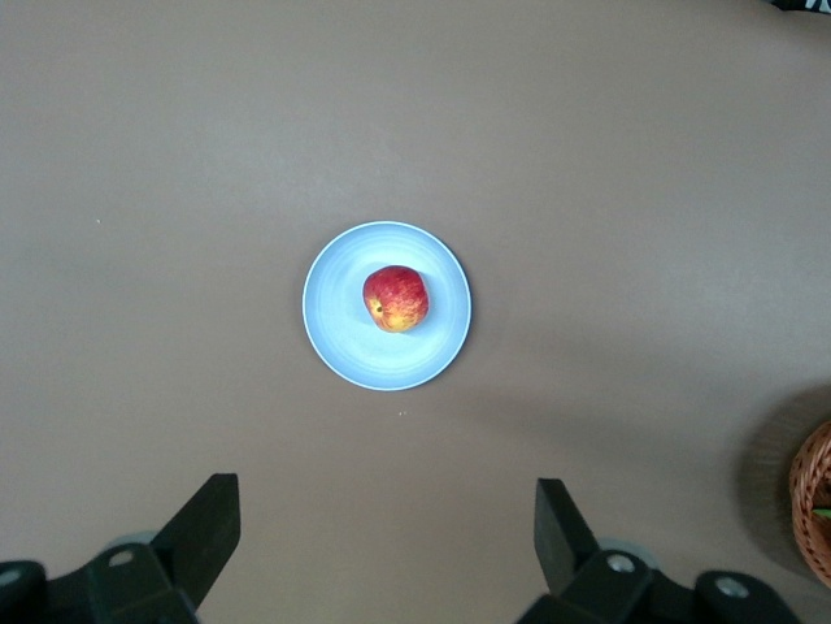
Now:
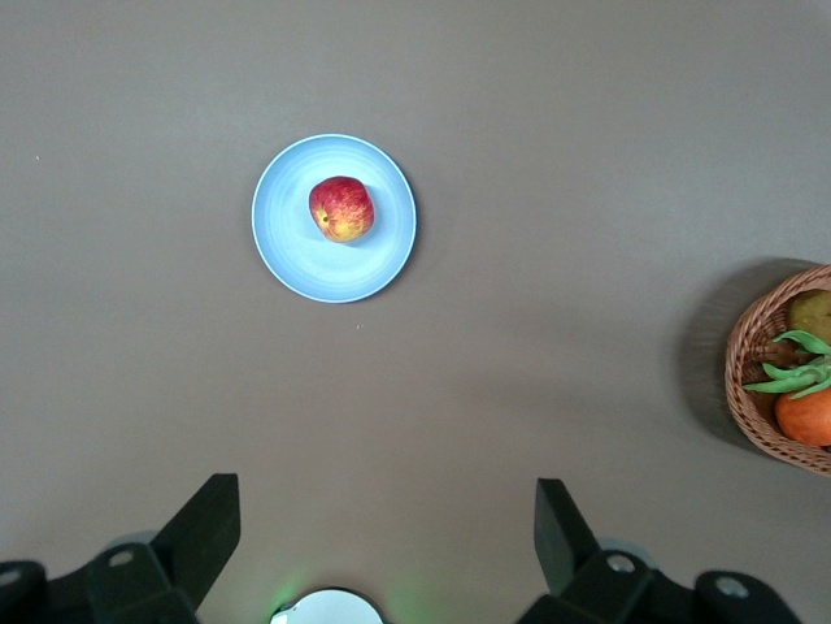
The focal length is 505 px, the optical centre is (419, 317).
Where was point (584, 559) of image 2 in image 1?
on the gripper
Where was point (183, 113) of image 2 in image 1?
[244, 188]
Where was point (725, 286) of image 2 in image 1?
[792, 404]
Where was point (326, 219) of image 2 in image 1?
[380, 309]
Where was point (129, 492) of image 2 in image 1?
hidden
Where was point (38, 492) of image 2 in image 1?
[57, 551]
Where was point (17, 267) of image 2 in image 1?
[66, 324]
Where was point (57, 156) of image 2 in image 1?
[117, 220]
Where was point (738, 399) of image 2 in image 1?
[806, 532]
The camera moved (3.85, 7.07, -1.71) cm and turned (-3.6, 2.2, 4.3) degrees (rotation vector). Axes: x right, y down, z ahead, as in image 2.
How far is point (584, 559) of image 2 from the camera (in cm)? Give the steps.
In image 1: it moves with the camera, so can't triangulate
Depth ~ 11.3 cm
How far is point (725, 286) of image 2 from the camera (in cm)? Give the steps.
In image 1: (792, 404)
Lens distortion: small
With the camera's turn undone = (792, 404) rotated by (3.6, -2.2, -4.3) degrees = (764, 343)
Shift in y = 343 - 286 = 57 px
Pixels from centre = 343 - 317 = 26 px
Depth = (focal length * move down - pixels from centre * move ahead) / shift = (505 * 7.07 - 26 * (-1.71)) / 57 = (3570.35 - (-44.46)) / 57 = 3614.81 / 57 = 63.4 cm
